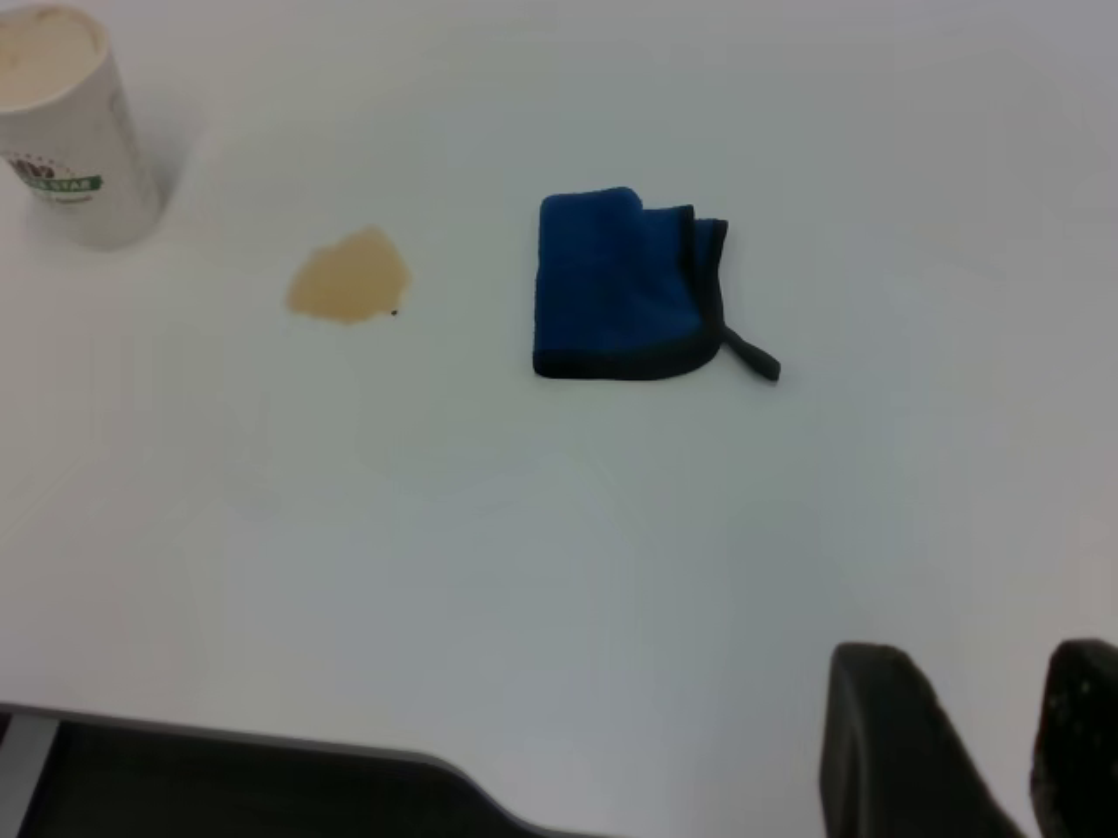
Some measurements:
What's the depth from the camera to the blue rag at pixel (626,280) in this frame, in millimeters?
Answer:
592 mm
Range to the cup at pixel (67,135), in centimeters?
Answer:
55 cm
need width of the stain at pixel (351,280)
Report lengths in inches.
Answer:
3 in
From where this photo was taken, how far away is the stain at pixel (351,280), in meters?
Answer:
0.61 m
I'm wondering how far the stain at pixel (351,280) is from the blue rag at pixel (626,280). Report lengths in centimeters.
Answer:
16 cm
